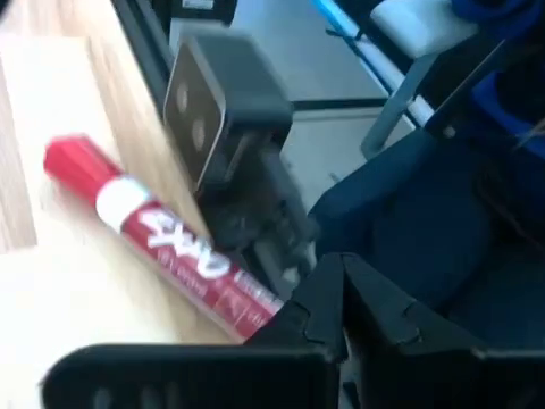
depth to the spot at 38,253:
126mm.
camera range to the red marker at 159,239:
123mm.
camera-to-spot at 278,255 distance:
130mm.
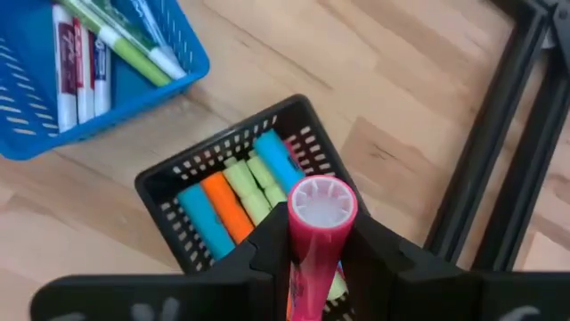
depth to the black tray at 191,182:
191mm.
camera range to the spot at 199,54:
169mm.
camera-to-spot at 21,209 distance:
191mm.
